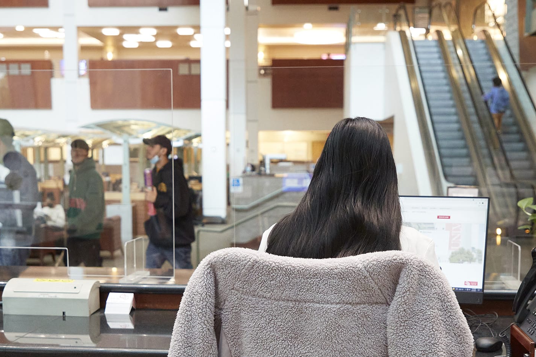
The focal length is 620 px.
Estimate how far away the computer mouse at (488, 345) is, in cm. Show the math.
Edge pixels: (474, 343), (502, 343)
Real size ≈ 8.9 cm
Size in pixels = 502 − 474 = 28 px
Distance = focal length × real size ÷ size in pixels = 620 × 8.9 ÷ 28 = 197.1 cm
